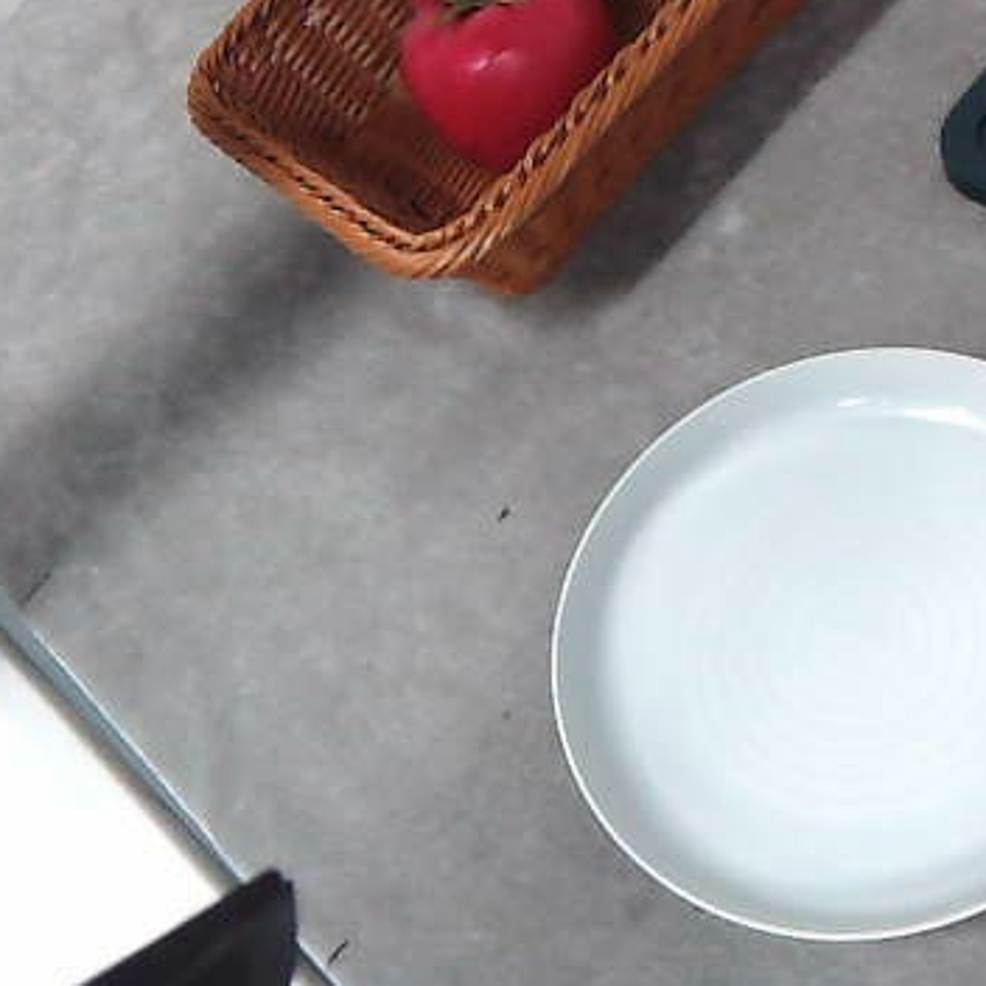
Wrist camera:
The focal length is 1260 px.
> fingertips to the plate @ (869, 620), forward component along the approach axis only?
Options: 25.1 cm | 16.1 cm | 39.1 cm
25.1 cm
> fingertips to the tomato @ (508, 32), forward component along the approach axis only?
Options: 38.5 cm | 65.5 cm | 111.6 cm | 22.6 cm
38.5 cm
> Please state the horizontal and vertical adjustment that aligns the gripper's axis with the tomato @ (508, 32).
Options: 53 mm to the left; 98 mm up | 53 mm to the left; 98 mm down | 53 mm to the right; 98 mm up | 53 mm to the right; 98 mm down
53 mm to the left; 98 mm up
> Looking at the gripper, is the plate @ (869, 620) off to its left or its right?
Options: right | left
right
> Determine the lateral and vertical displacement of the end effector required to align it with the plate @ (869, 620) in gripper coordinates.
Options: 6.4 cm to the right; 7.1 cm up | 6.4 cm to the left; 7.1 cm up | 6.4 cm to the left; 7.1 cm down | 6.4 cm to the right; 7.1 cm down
6.4 cm to the right; 7.1 cm down
